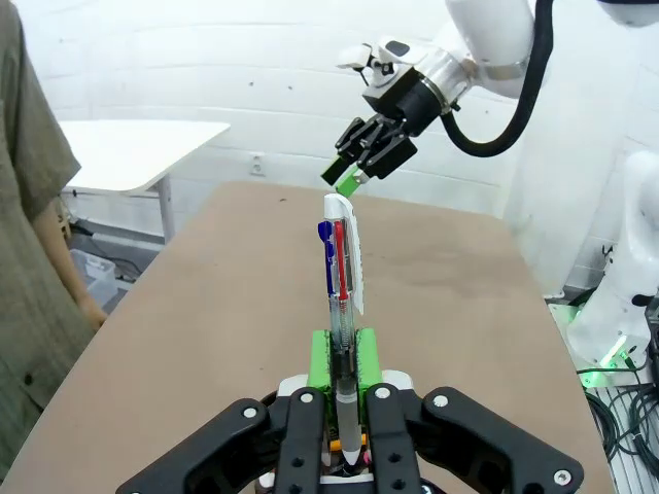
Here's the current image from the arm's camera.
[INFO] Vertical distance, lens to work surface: 12 inches
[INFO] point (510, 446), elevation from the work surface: 9 inches
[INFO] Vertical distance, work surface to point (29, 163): 6 inches
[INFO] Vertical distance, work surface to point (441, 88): 10 inches
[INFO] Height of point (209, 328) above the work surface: 0 inches
